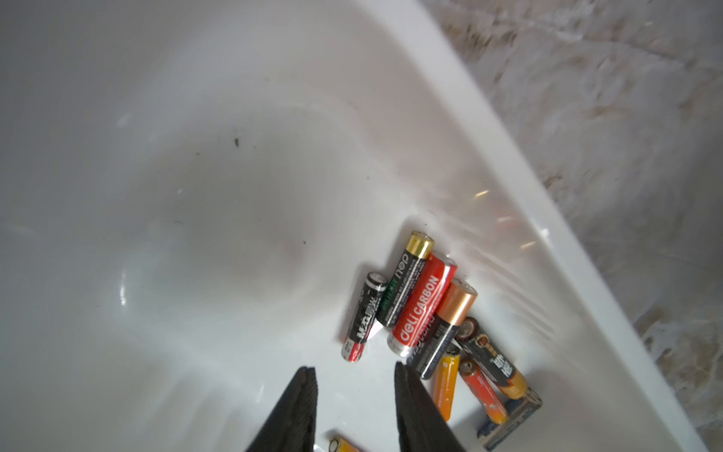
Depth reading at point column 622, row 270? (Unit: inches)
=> 5.2
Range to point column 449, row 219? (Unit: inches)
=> 4.6
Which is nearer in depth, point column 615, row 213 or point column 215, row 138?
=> point column 215, row 138
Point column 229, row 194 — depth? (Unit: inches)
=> 4.1
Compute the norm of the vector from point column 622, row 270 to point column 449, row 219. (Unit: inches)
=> 3.9
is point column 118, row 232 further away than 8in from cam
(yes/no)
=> no
